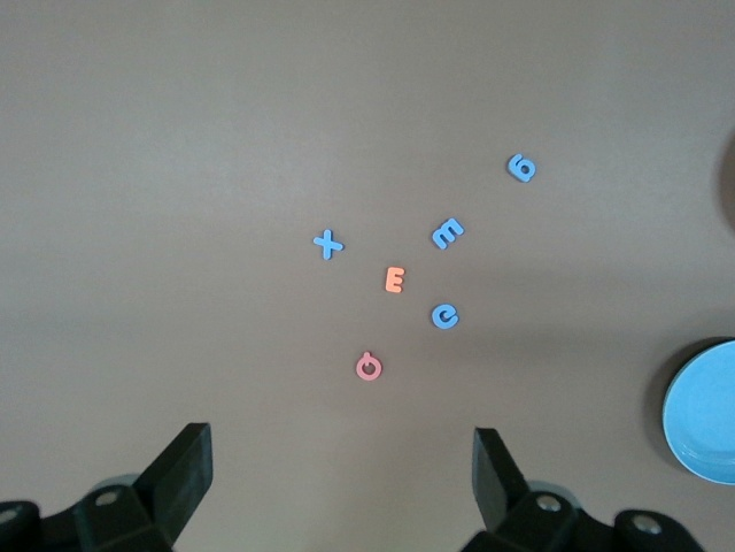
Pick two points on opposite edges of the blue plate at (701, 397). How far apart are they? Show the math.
Physical span: about 16.3 cm
Edge pixels: (698, 354), (698, 475)
Span in pixels = 475 - 354 = 121 px
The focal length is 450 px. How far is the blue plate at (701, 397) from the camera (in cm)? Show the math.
Depth = focal length * physical span / span in pixels = 450 * 16.3 / 121 = 60.6 cm
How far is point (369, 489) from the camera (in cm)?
63.0
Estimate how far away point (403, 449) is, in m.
0.62
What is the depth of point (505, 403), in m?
0.60
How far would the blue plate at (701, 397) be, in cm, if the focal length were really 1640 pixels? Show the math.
Depth = focal length * physical span / span in pixels = 1640 * 16.3 / 121 = 220.9 cm
